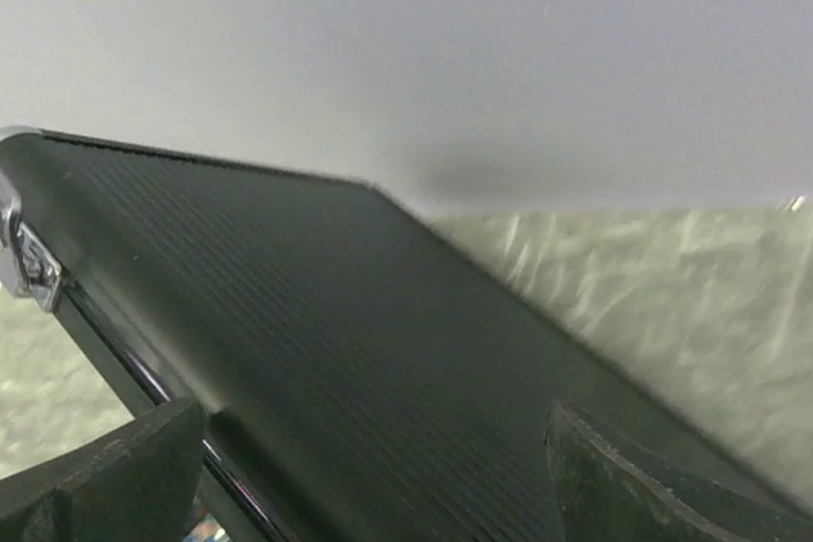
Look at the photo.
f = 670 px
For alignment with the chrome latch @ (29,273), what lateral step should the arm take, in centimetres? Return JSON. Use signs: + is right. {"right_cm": -9.1}
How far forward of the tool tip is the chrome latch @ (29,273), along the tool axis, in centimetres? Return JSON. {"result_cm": 4.2}
